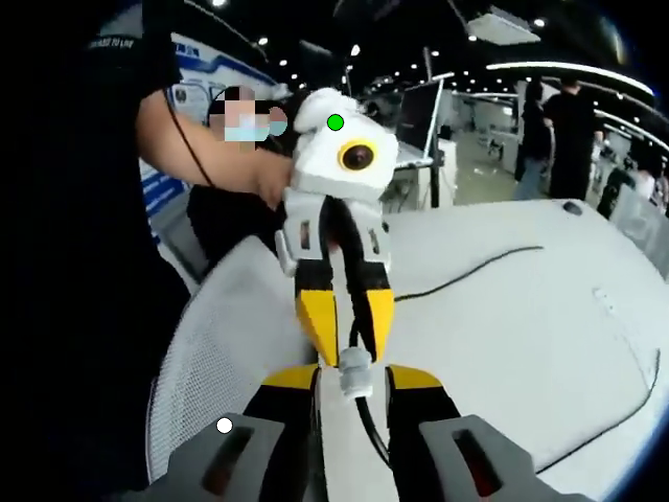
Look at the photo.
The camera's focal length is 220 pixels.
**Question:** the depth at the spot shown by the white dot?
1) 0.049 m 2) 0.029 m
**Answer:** 1

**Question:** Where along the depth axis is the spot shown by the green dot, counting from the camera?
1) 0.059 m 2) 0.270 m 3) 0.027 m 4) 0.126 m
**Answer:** 4

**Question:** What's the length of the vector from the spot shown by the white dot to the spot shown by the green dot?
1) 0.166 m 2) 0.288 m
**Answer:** 1

